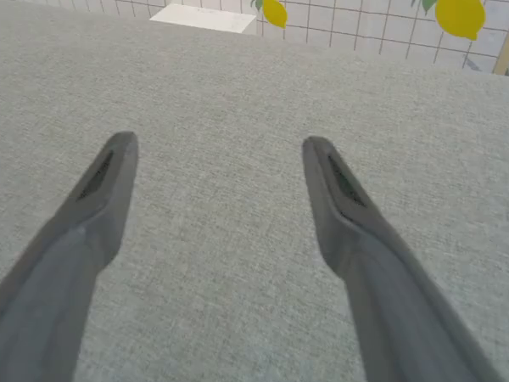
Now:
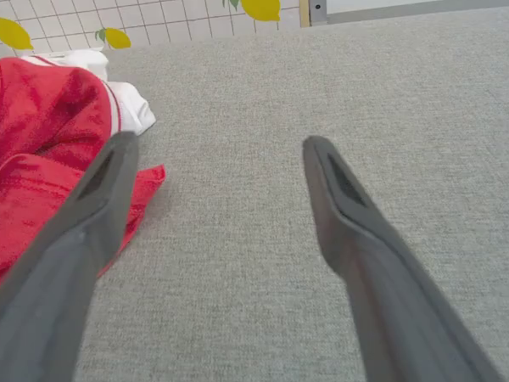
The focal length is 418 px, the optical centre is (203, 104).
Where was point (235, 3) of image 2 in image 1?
[427, 6]
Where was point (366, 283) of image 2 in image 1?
on the gripper
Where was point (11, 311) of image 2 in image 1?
on the gripper
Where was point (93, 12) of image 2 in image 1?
out of view
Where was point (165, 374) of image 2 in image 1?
out of view
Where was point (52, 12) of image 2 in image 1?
out of view
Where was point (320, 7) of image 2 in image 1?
out of view
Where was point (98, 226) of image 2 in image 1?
on the gripper
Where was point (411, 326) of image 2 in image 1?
on the gripper
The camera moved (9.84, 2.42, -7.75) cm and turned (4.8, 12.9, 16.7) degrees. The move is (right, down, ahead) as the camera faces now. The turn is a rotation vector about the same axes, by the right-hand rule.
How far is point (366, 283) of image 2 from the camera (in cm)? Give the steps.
In image 1: it moves with the camera, so can't triangulate
Estimated depth ≈ 7.2 cm
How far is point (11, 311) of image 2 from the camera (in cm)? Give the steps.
In image 1: it moves with the camera, so can't triangulate
Estimated depth ≈ 6.0 cm
